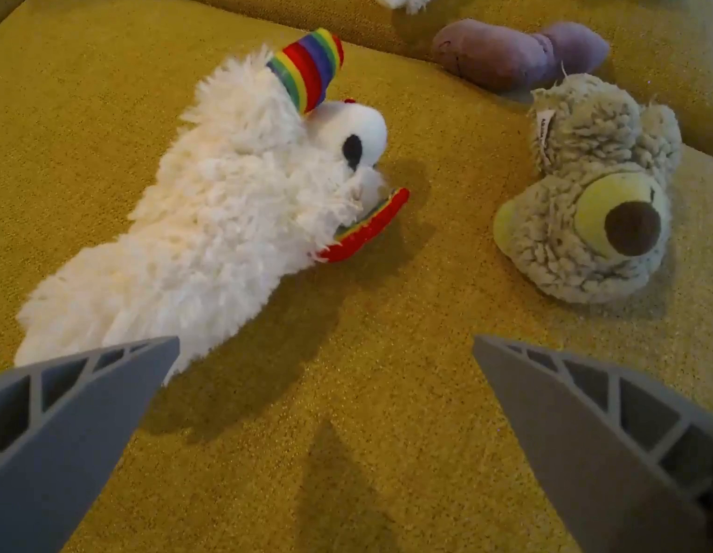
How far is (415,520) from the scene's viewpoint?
0.158 metres

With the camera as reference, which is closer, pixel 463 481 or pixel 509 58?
pixel 463 481

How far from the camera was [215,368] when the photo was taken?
18.6 centimetres

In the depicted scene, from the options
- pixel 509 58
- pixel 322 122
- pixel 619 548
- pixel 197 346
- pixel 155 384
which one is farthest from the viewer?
pixel 509 58

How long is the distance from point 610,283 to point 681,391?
5.4 centimetres

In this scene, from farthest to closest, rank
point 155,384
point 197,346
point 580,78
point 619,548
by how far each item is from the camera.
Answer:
1. point 580,78
2. point 197,346
3. point 155,384
4. point 619,548

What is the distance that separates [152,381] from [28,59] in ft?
1.135

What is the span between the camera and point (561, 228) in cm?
17.0

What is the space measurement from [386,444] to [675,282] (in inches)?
5.77

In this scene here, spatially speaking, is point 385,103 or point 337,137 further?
point 385,103

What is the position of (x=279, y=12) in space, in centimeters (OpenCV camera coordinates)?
(-6.4, -22.7, 36.1)

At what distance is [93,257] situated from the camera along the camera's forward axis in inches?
5.30

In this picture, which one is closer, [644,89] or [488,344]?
[488,344]

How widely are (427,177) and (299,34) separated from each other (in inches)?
6.96

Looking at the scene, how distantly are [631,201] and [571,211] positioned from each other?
0.021 m

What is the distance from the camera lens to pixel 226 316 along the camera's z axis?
0.153m

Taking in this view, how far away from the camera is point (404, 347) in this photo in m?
0.185

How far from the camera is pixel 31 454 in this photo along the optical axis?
65 mm

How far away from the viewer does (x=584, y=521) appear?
7.7 centimetres

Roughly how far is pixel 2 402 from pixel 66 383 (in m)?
0.013

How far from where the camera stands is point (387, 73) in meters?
0.274

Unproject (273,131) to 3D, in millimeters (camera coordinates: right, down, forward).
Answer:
(-29, -51, 157)

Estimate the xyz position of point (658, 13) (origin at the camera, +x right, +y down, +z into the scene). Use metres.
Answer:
(0.239, -0.198, 0.308)
